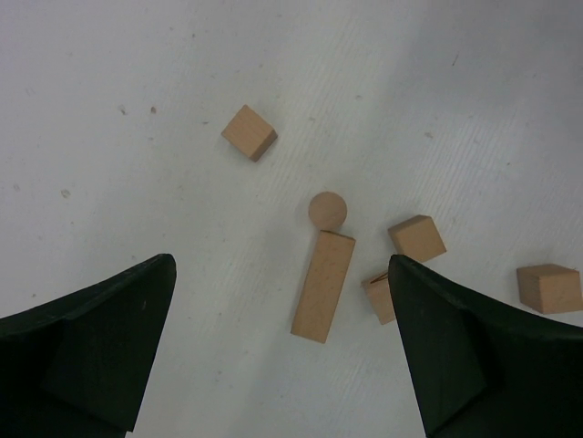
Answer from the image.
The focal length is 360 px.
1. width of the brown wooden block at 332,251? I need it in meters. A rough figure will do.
0.03 meters
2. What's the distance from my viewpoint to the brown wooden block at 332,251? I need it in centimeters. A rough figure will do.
29 centimeters
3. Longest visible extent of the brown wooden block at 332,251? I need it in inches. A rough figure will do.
4 inches
